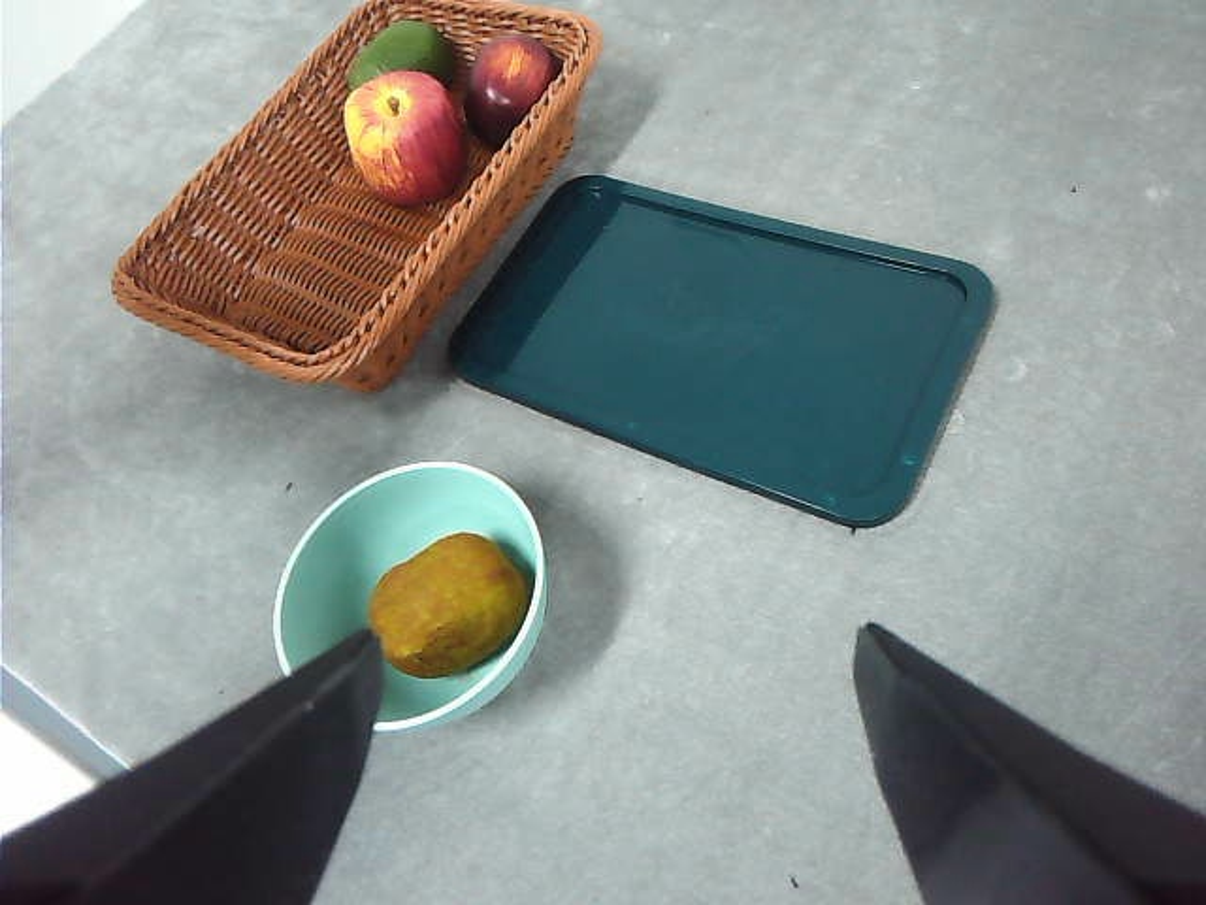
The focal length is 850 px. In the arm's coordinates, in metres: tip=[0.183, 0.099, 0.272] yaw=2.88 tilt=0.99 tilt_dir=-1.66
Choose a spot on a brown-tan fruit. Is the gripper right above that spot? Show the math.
Brown-tan fruit: pixel (449, 602)
Going straight down, the gripper lands at: (772, 889)
Gap right in the picture ≈ -0.123 m
Gap up in the picture ≈ 0.106 m
Picture right, in the arm's axes = (cos(yaw), sin(yaw)) = (cos(2.88), sin(2.88)) = (-0.966, 0.259)
Picture up, in the arm's axes = (-sin(yaw), cos(yaw)) = (-0.259, -0.966)
Move = gap right · picture right + gap up · picture up = -0.123 · (-0.966, 0.259) + 0.106 · (-0.259, -0.966) = (0.091, -0.134) m
Goal = tip + move = (0.183, 0.099) + (0.091, -0.134) = (0.274, -0.035) m
Length of the move = √(0.091² + (-0.134)²) = 0.162 m
Lined up (within 0.02 m)? 0.162 ≥ 0.02, so no
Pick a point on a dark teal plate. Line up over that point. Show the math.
Dark teal plate: pixel (733, 338)
Going straight down, the gripper lands at: (772, 889)
Gap right in the picture ≈ 0.006 m, ignoring height (the point only appears left of the landing spot because of the viewpoint)
Gap up in the picture ≈ 0.263 m
Picture right, in the arm's axes = (cos(yaw), sin(yaw)) = (cos(2.88), sin(2.88)) = (-0.966, 0.259)
Picture up, in the arm's axes = (-sin(yaw), cos(yaw)) = (-0.259, -0.966)
Move = gap right · picture right + gap up · picture up = 0.006 · (-0.966, 0.259) + 0.263 · (-0.259, -0.966) = (-0.074, -0.253) m
Goal = tip + move = (0.183, 0.099) + (-0.074, -0.253) = (0.109, -0.154) m
Length of the move = √((-0.074)² + (-0.253)²) = 0.264 m
Lined up already (within 0.02 m)? 0.264 ≥ 0.02, so no
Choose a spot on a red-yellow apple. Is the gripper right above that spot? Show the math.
Red-yellow apple: pixel (406, 138)
Going straight down, the gripper lands at: (772, 889)
Gap right in the picture ≈ -0.165 m
Gap up in the picture ≈ 0.378 m
Picture right, in the arm's axes = (cos(yaw), sin(yaw)) = (cos(2.88), sin(2.88)) = (-0.966, 0.259)
Picture up, in the arm's axes = (-sin(yaw), cos(yaw)) = (-0.259, -0.966)
Move = gap right · picture right + gap up · picture up = -0.165 · (-0.966, 0.259) + 0.378 · (-0.259, -0.966) = (0.061, -0.408) m
Goal = tip + move = (0.183, 0.099) + (0.061, -0.408) = (0.244, -0.309) m
Length of the move = √(0.061² + (-0.408)²) = 0.413 m
Lined up (within 0.02 m)? 0.413 ≥ 0.02, so no
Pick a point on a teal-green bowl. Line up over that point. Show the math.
Teal-green bowl: pixel (317, 566)
Going straight down, the gripper lands at: (772, 889)
Gap right in the picture ≈ -0.185 m
Gap up in the picture ≈ 0.125 m
Picture right, in the arm's axes = (cos(yaw), sin(yaw)) = (cos(2.88), sin(2.88)) = (-0.966, 0.259)
Picture up, in the arm's axes = (-sin(yaw), cos(yaw)) = (-0.259, -0.966)
Move = gap right · picture right + gap up · picture up = -0.185 · (-0.966, 0.259) + 0.125 · (-0.259, -0.966) = (0.146, -0.169) m
Goal = tip + move = (0.183, 0.099) + (0.146, -0.169) = (0.329, -0.070) m
Length of the move = √(0.146² + (-0.169)²) = 0.223 m
Lined up already (within 0.02 m)? 0.223 ≥ 0.02, so no
